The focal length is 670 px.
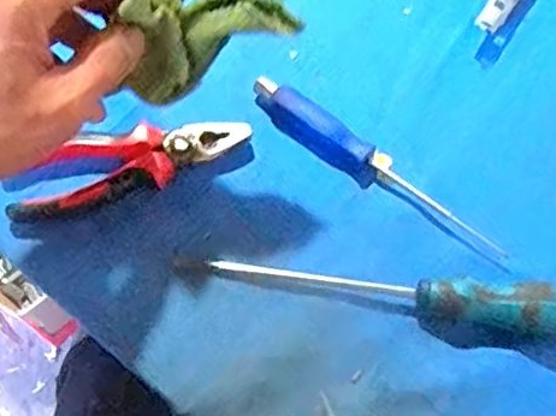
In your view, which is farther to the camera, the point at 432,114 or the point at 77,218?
the point at 432,114

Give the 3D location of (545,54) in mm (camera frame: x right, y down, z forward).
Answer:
(184, -104, 499)

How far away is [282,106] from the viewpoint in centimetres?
44.7

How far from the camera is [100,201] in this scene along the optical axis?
16.56 inches

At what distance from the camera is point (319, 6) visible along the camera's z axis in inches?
19.88

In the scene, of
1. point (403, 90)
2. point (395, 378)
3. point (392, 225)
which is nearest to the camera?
point (395, 378)

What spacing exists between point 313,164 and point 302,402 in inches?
6.28

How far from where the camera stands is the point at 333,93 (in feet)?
1.566

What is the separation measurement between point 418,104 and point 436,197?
7.4 centimetres

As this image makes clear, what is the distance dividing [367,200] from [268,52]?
0.128m

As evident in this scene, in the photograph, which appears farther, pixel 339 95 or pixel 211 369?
pixel 339 95

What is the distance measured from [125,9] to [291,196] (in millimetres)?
166

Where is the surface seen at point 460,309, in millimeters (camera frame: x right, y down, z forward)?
(104, 59, 392)

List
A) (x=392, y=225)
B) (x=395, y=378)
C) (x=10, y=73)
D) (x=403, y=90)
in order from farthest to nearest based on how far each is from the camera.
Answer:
(x=403, y=90), (x=392, y=225), (x=395, y=378), (x=10, y=73)

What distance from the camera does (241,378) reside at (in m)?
0.386

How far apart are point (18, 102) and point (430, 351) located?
261 millimetres

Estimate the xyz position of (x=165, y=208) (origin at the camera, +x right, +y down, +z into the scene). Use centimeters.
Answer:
(-7.2, 0.1, 42.5)

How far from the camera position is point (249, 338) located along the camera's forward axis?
39.8 centimetres

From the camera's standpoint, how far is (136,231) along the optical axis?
1.371ft

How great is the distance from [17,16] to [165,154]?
15.0 cm

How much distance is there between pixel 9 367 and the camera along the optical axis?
3.286 feet

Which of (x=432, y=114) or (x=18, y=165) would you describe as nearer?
(x=18, y=165)

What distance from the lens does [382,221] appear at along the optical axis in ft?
1.435
